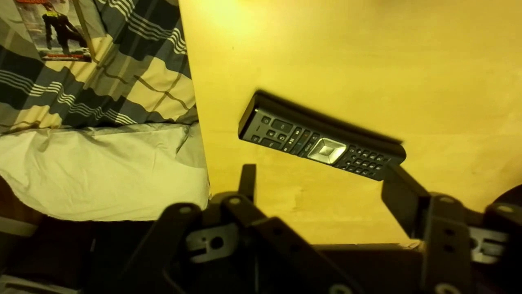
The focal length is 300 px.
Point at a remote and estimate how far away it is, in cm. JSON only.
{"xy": [279, 125], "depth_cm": 30.1}
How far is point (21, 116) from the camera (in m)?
0.823
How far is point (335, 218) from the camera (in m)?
0.471
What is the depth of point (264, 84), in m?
0.296
